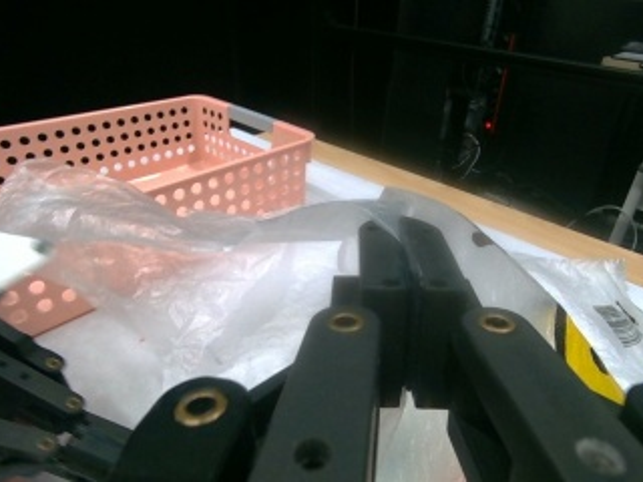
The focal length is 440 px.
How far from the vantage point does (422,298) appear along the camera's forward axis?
7.7 centimetres

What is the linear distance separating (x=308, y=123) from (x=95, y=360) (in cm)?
139.0

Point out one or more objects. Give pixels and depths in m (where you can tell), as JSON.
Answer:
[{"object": "bag", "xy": [165, 264]}, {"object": "basket", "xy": [139, 151], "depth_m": 0.513}]

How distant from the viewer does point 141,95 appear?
3.973 ft

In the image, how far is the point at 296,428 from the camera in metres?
0.050

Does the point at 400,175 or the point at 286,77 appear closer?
the point at 400,175

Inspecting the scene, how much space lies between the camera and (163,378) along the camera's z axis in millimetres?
276

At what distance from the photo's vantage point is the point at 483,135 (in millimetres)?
1883

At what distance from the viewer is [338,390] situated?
5.6 cm

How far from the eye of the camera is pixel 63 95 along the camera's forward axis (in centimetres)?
106.3

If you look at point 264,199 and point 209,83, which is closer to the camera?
point 264,199

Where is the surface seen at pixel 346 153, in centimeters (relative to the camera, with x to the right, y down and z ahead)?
(3.9, -12.9, 64.6)

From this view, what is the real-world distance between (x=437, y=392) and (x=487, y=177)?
201.7 centimetres

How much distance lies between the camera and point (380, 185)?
52.6 cm

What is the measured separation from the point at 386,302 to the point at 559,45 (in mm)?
1998

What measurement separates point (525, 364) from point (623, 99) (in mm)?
1713

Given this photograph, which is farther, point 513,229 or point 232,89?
point 232,89

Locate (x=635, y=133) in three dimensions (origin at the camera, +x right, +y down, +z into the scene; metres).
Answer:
(1.042, -0.357, 1.350)
